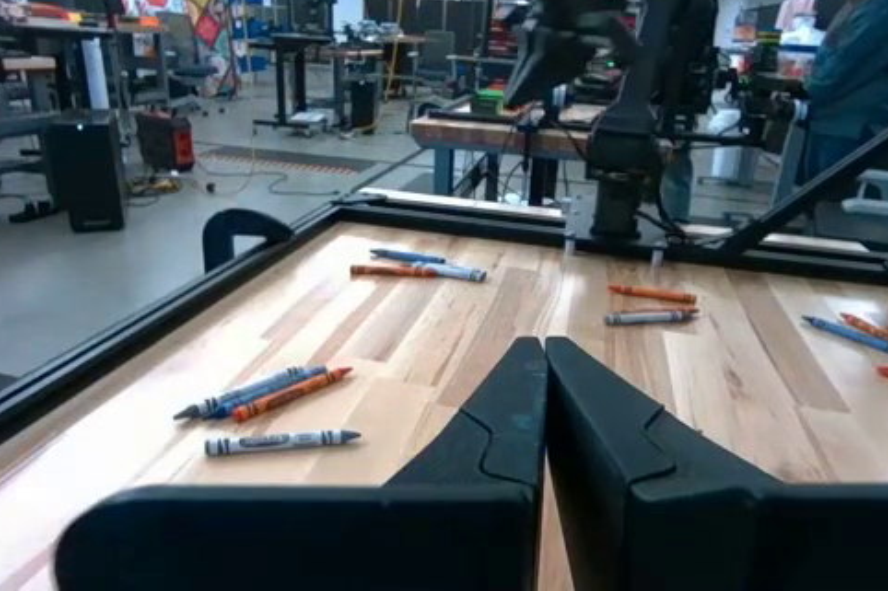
Query: The grey crayon @ (297, 372) is the target. How far do I shift sideways and vertically to align? A rough figure will do.
Result: left 0.16 metres / down 0.17 metres
Query: To get the tool pointing straight at the orange crayon @ (273, 400), which way do I go and by how much? A rough figure will do.
Result: left 0.16 metres / down 0.17 metres
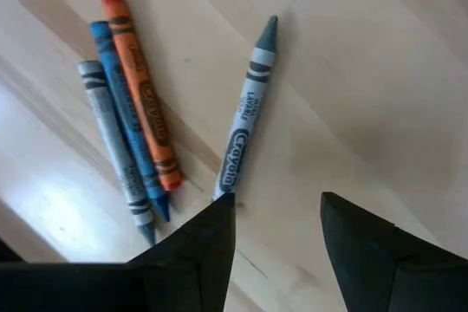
Query: The orange crayon @ (143, 92) is the target. How far do I shift sideways and vertically to align? A rough figure will do.
Result: left 0.06 metres / up 0.04 metres
Query: To get the tool pointing straight at the blue-grey crayon @ (93, 74), which way do I go and by how much? A rough figure will do.
Result: left 0.08 metres / up 0.05 metres
